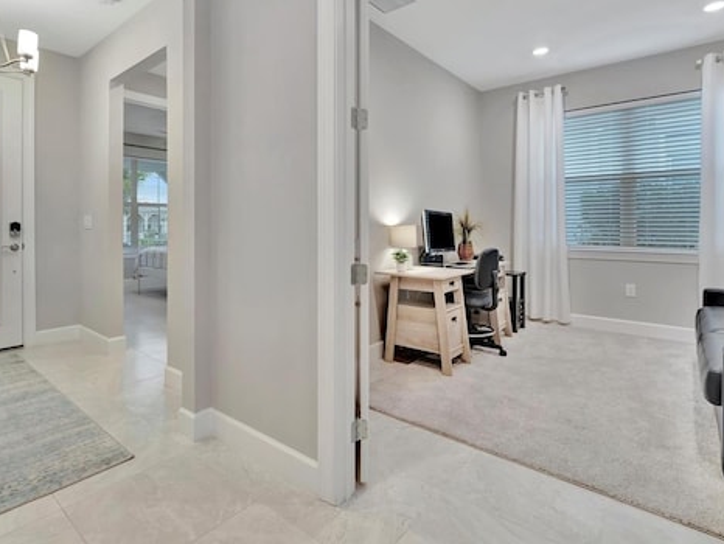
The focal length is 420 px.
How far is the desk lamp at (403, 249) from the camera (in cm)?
350.4
